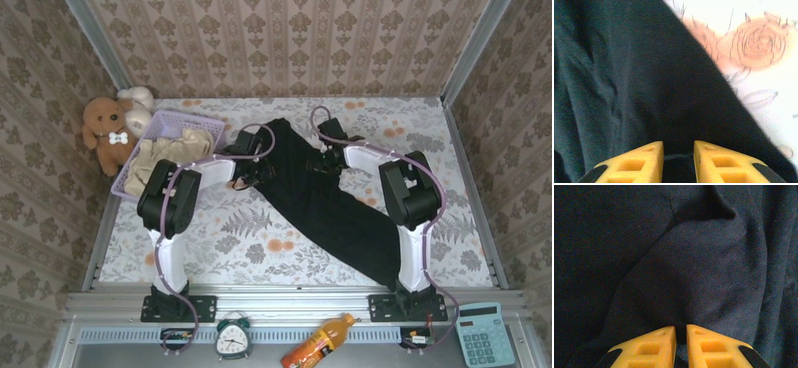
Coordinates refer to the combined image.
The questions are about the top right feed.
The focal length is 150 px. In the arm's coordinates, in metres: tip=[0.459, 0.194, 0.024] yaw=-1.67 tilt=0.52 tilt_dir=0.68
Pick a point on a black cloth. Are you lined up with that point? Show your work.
Black cloth: pixel (630, 76)
Going straight down, the gripper lands at: (680, 146)
Error right in the image ≈ -0.036 m
Error up in the image ≈ 0.046 m
Image right, in the arm's axes = (cos(yaw), sin(yaw)) = (cos(-1.67), sin(-1.67)) = (-0.099, -0.995)
Image up, in the arm's axes = (-sin(yaw), cos(yaw)) = (0.995, -0.099)
Move = error right · image right + error up · image up = -0.036 · (-0.099, -0.995) + 0.046 · (0.995, -0.099) = (0.049, 0.031) m
New position = tip + move = (0.459, 0.194) + (0.049, 0.031) = (0.508, 0.225) m
Distance to move = √(0.049² + 0.031²) = 0.058 m
Lined up (within 0.02 m)? 0.058 ≥ 0.02, so no
